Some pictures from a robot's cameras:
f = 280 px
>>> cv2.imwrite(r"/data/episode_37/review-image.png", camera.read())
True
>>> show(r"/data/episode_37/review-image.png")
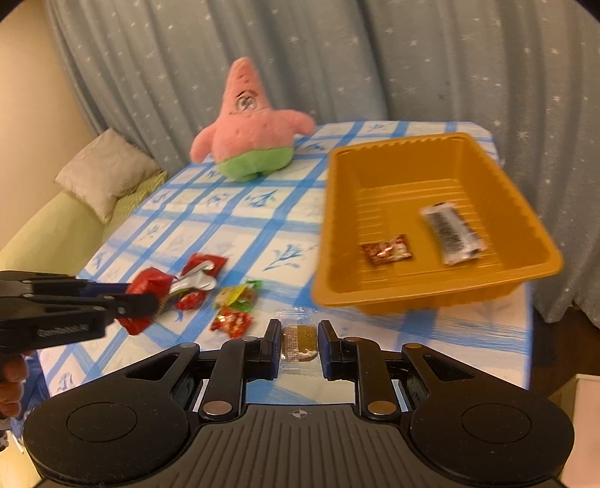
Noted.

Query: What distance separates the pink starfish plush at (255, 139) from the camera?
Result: It's 18.5 inches away.
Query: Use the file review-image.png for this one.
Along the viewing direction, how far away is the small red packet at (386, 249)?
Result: Roughly 11.6 inches from the viewpoint.
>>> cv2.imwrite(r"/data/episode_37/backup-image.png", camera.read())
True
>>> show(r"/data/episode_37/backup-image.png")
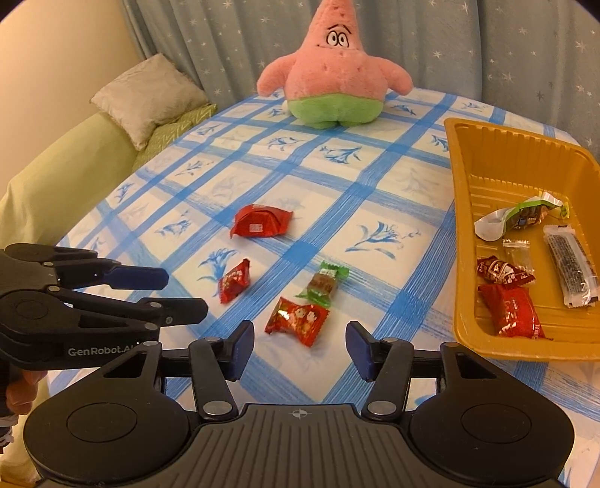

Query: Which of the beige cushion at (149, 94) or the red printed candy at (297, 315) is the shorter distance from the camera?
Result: The red printed candy, by the look of it.
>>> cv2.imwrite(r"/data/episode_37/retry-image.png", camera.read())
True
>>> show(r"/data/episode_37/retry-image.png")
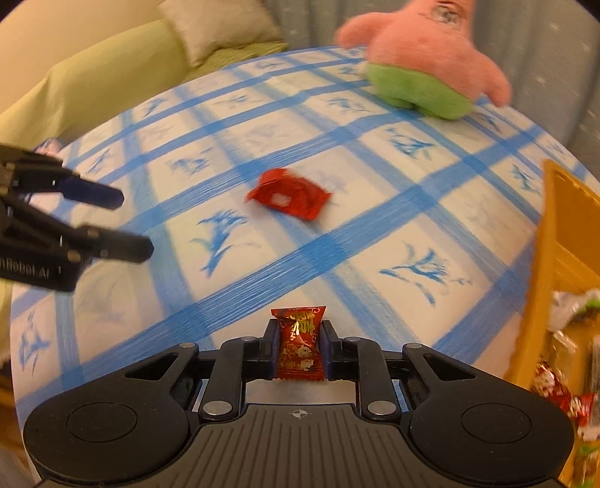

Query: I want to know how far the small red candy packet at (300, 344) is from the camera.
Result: Close to 5.3 inches.
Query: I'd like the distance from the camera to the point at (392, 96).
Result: The depth is 12.7 inches.
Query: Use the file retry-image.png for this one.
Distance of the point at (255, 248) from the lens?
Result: Estimated at 8.4 inches.
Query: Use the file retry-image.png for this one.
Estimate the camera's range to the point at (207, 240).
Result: About 8.6 inches.
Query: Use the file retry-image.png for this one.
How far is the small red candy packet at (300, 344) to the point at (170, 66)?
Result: The distance is about 50.5 inches.
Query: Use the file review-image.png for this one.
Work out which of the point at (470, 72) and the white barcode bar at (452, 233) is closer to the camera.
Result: Closer: the white barcode bar at (452, 233)
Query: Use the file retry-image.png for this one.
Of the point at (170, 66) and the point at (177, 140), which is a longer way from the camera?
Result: Probably the point at (170, 66).
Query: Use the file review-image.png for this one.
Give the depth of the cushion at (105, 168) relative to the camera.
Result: Close to 42.4 inches.
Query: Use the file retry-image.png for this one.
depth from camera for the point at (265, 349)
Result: Around 3.8 inches.
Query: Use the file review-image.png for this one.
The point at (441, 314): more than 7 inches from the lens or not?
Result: yes
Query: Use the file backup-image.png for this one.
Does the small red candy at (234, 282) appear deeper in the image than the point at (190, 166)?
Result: no
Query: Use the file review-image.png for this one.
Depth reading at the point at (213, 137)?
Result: 19.3 inches from the camera.
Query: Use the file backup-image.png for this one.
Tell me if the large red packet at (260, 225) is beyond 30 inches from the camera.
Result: no
